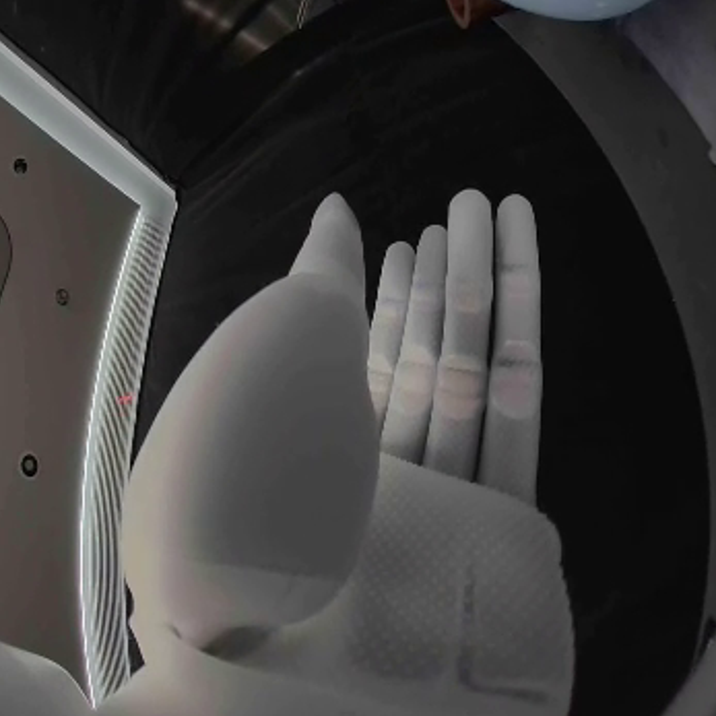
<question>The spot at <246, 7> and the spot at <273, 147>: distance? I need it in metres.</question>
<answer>0.510</answer>
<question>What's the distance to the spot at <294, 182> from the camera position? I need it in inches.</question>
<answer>35.6</answer>
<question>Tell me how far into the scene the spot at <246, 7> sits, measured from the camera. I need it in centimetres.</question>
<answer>68.1</answer>
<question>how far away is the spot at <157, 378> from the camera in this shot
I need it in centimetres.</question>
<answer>104.8</answer>
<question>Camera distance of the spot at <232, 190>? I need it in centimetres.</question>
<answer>108.1</answer>
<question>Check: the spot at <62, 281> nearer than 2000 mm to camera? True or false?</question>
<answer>true</answer>
